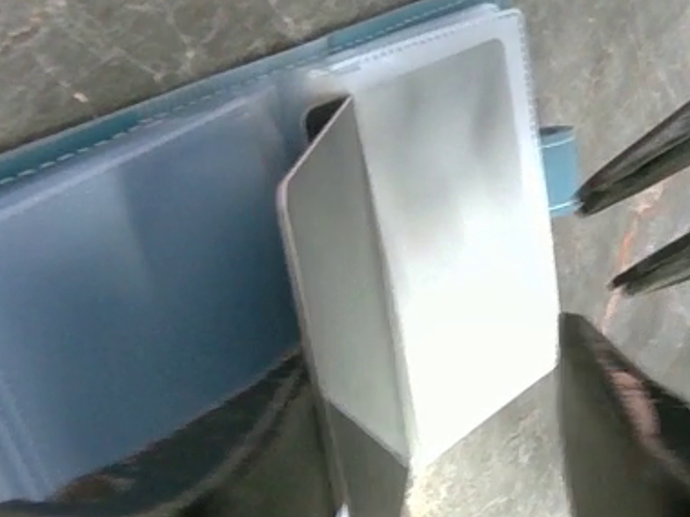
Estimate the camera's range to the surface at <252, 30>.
Close to 14.4 cm.
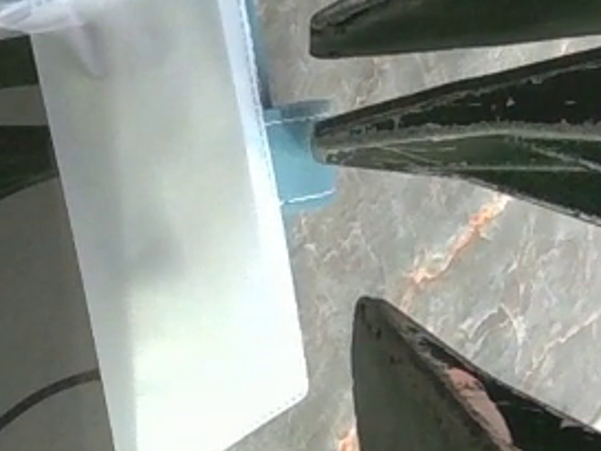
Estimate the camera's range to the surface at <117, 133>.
Close to 14.5 cm.
